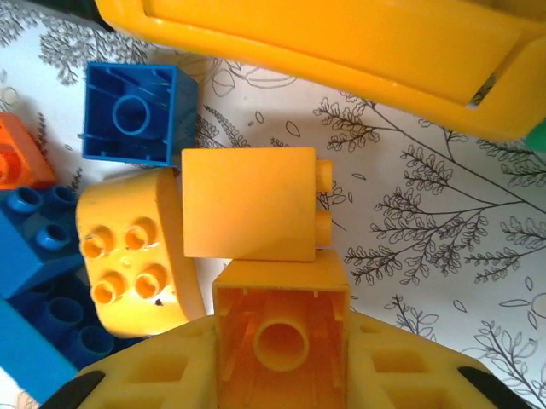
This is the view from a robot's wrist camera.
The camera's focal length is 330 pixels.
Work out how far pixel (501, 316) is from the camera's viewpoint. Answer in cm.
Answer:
11.6 cm
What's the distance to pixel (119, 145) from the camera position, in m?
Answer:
0.114 m
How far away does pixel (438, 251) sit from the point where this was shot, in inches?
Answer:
4.6 in
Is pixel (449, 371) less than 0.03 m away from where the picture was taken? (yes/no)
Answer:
no
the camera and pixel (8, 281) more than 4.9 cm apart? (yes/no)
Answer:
yes
